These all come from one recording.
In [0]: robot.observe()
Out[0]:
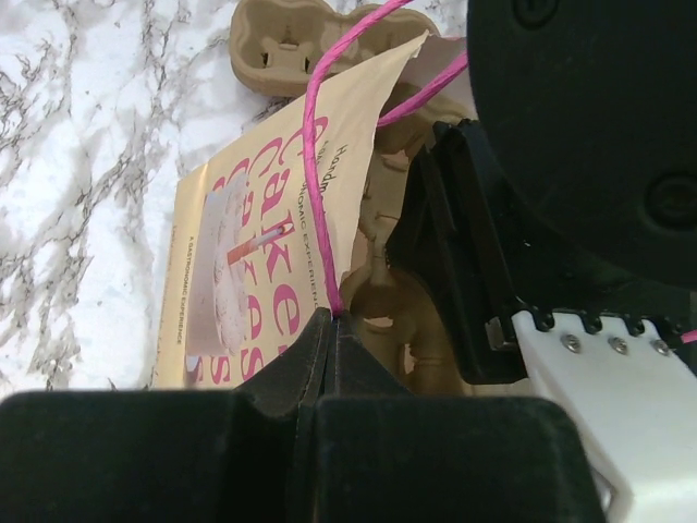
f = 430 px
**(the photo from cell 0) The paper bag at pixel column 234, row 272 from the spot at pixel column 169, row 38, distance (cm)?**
About 38.2 cm.

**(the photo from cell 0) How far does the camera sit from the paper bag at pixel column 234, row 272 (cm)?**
The paper bag at pixel column 234, row 272 sits about 23.3 cm away.

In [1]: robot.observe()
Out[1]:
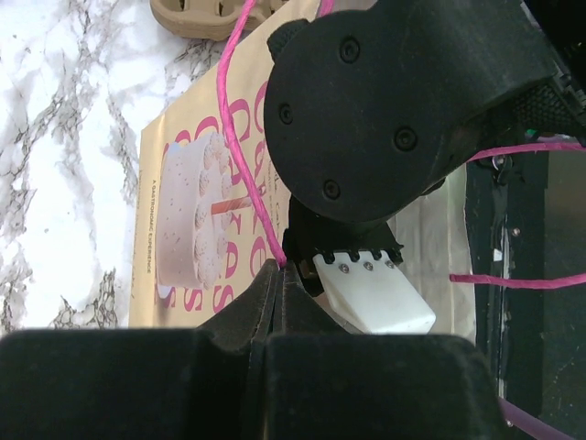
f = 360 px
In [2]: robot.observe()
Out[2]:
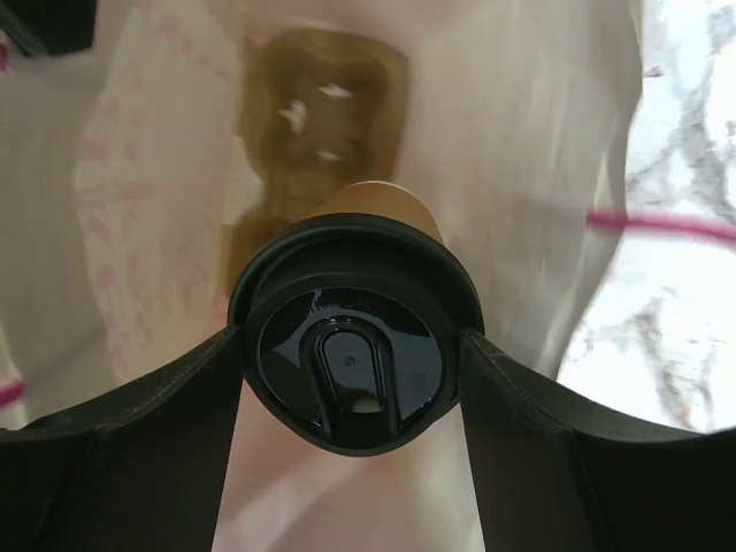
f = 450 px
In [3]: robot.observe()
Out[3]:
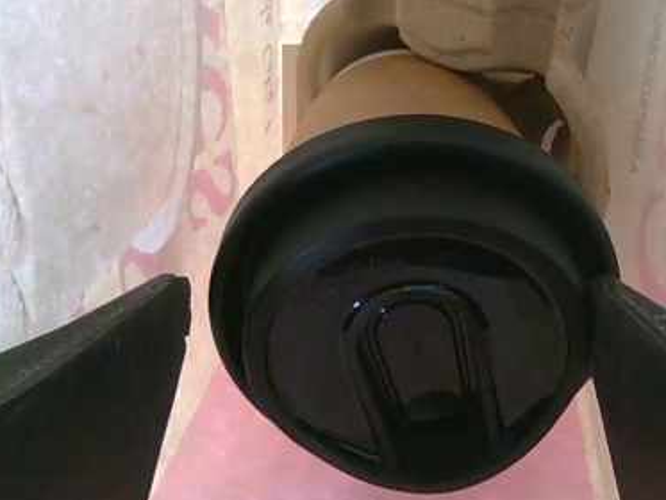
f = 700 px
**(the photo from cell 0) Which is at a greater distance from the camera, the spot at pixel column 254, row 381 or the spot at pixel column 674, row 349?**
The spot at pixel column 674, row 349 is more distant.

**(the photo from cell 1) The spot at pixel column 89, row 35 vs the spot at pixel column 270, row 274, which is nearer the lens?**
The spot at pixel column 270, row 274 is closer to the camera.

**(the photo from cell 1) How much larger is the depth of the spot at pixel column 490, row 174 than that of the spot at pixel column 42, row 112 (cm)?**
Around 8.9 cm, I think.

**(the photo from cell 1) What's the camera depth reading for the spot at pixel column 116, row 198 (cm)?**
It's 39.9 cm away.

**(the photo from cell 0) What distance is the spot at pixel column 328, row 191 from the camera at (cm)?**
It's 16.0 cm away.

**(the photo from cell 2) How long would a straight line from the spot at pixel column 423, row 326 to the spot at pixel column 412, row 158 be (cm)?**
Approximately 16.8 cm.

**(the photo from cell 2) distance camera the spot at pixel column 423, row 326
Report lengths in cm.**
Close to 13.6 cm.

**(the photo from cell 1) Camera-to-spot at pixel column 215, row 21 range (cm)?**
Roughly 38.5 cm from the viewpoint.

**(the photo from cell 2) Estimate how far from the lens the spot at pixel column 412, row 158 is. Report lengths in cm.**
Maybe 27.8 cm.

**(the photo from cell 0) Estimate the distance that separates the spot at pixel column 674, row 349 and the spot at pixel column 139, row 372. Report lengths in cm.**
40.4 cm or so.

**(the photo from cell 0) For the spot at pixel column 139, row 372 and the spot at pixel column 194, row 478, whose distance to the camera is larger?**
I think the spot at pixel column 139, row 372.

